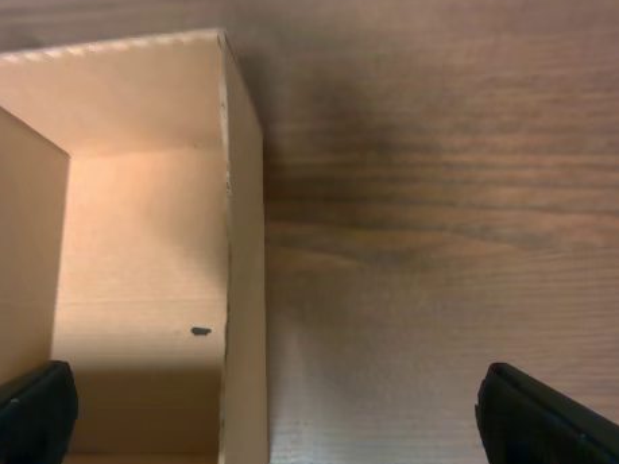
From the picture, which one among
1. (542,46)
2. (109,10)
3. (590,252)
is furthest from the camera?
(109,10)

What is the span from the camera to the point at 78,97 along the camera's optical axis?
8.27 inches

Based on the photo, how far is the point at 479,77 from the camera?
273 mm

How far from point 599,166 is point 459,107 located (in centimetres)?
8.2

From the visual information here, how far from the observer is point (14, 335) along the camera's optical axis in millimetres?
221

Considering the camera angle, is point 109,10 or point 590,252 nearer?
point 590,252

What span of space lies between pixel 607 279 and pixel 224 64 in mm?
221

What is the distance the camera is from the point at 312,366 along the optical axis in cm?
23.9

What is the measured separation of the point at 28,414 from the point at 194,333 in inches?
6.84

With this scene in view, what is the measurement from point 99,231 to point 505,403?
0.247m

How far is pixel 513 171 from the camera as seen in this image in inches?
10.13

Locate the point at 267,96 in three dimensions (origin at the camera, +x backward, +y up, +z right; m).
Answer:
(-0.279, 0.087, -0.027)

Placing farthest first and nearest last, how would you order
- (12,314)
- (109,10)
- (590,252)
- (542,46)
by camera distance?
(109,10), (542,46), (590,252), (12,314)

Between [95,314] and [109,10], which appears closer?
[95,314]

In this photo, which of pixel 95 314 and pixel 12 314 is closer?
pixel 12 314

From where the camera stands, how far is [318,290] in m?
0.248

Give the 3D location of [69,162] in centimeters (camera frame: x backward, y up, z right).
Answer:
(-27.6, 4.6, -15.9)

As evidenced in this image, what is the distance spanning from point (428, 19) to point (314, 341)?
8.38 inches

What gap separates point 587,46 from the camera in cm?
27.2

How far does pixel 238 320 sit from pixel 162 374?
0.335 ft

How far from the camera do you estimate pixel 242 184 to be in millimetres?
191

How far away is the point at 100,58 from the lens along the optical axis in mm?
182

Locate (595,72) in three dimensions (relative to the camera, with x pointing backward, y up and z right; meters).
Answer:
(-0.268, 0.094, 0.166)
